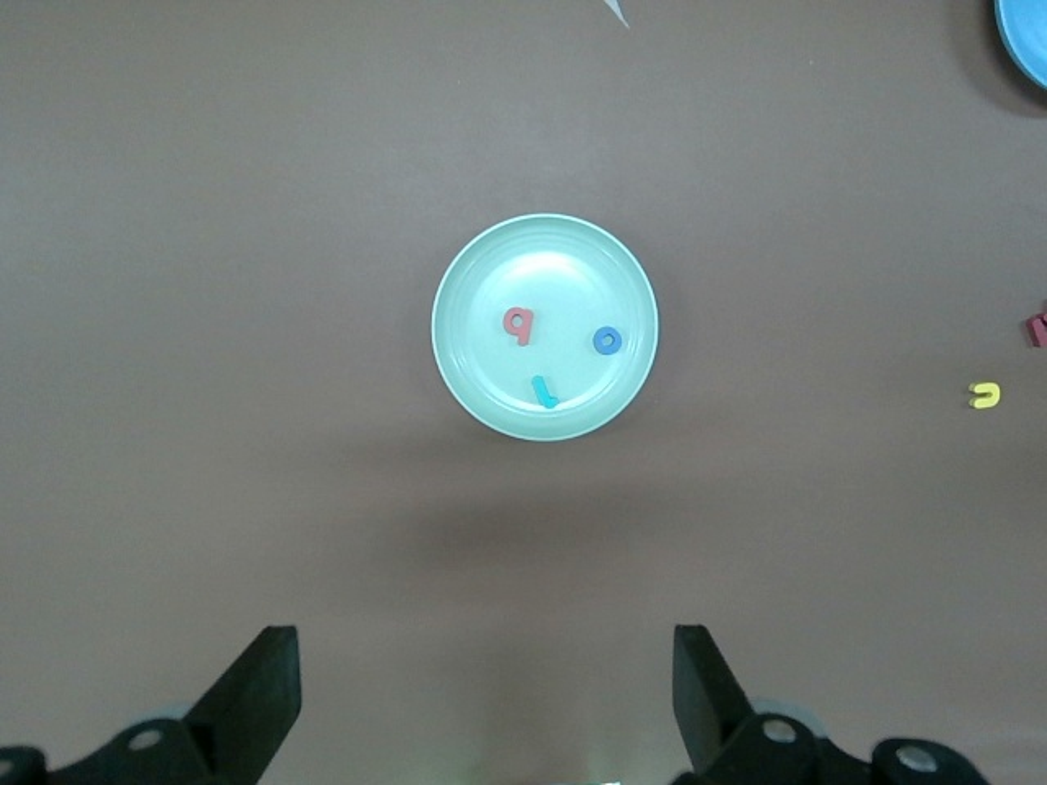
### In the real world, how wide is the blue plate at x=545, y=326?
About 19.6 centimeters.

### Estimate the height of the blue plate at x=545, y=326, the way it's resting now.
About 2.0 centimeters.

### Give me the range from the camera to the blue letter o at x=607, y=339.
About 57.2 centimeters.

